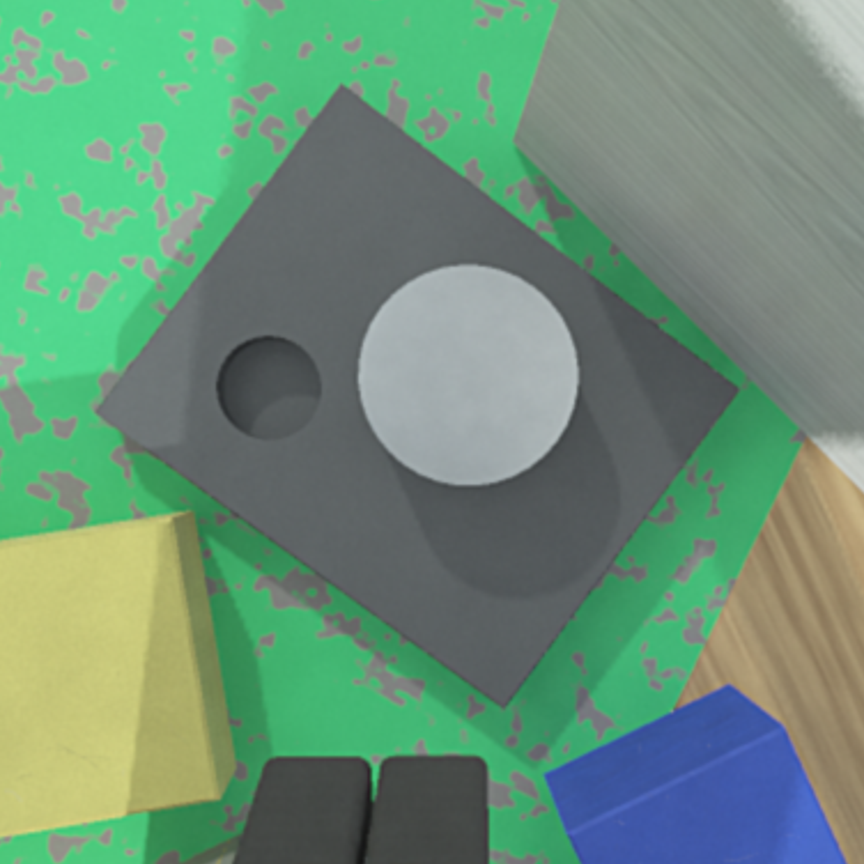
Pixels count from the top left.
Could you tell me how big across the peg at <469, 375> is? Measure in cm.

4.4

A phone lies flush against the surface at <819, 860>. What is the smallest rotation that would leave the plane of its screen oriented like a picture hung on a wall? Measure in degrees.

90

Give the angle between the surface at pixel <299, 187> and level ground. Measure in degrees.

0

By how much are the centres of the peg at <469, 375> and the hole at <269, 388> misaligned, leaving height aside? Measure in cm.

4.2

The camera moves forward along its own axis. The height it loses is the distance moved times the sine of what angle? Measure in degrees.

89

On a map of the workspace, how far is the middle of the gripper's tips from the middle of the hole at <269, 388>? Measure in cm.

5.3

